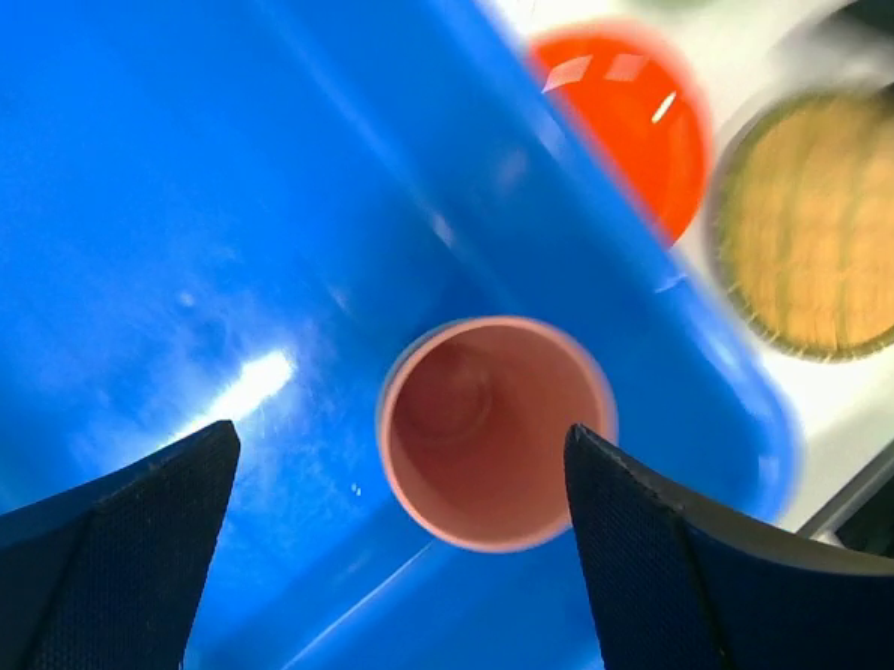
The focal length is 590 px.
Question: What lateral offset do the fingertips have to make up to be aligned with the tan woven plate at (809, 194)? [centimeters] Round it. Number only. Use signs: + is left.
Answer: -26

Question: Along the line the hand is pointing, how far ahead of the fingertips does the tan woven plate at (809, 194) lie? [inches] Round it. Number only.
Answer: 10

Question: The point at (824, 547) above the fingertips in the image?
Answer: no

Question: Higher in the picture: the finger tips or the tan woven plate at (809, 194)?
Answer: the tan woven plate at (809, 194)

